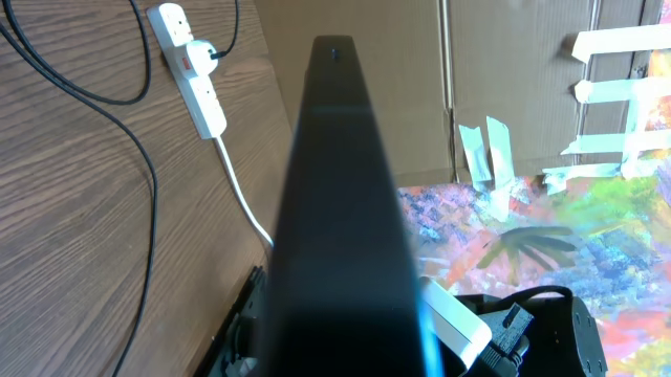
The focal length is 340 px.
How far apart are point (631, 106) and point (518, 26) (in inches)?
13.47

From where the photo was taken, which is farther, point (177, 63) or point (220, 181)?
point (220, 181)

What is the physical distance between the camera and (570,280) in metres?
1.077

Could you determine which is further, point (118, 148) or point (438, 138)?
point (438, 138)

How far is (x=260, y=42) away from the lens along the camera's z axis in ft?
2.774

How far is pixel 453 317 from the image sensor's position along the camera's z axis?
0.168 meters

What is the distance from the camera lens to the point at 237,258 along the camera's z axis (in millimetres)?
649

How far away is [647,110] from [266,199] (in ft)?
3.040

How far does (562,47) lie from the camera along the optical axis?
2.532 ft

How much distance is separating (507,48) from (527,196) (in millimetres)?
414

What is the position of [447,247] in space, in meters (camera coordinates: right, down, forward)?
(0.358, 0.190, 1.104)

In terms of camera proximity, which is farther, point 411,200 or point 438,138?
point 411,200

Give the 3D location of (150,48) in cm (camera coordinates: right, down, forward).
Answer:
(-26.6, -20.1, 48.4)

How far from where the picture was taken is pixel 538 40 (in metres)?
0.773

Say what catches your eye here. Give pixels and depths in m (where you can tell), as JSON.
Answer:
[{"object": "strip", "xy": [194, 72], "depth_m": 0.504}, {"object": "phone", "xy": [336, 209]}]

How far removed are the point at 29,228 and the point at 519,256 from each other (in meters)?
1.157

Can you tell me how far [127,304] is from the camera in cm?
40.9

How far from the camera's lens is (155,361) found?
1.443 ft
